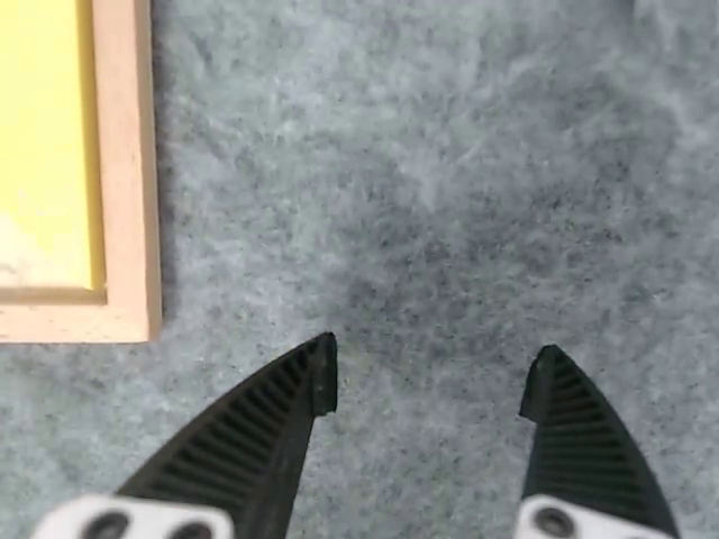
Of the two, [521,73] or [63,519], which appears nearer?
[63,519]

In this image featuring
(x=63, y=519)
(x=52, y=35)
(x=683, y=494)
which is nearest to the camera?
(x=63, y=519)

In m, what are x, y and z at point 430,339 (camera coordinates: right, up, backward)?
(0.017, -0.019, -0.139)

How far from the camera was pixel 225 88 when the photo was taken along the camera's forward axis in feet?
0.422

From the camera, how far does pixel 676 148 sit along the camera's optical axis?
0.133 m

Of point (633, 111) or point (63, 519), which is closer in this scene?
point (63, 519)

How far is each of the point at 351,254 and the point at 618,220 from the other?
0.236ft

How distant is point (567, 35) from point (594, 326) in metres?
0.076

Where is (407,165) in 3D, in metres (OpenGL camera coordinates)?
(0.010, 0.027, -0.132)

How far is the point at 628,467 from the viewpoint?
85 millimetres

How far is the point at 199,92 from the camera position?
12.8 cm

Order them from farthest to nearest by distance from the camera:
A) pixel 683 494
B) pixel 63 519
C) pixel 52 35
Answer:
pixel 683 494 > pixel 52 35 > pixel 63 519

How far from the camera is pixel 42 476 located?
0.141 metres

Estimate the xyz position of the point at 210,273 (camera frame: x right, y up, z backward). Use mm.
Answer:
(-43, -1, -135)

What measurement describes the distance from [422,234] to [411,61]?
44 mm

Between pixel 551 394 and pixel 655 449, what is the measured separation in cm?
6.4

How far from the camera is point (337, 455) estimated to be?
143 millimetres

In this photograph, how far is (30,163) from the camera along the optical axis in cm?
12.6

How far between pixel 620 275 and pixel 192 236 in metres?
0.115

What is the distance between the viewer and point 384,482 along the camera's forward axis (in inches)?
5.67

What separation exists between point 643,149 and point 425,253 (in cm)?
6.3

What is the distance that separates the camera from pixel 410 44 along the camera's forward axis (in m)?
0.128

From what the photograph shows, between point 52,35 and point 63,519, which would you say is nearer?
point 63,519
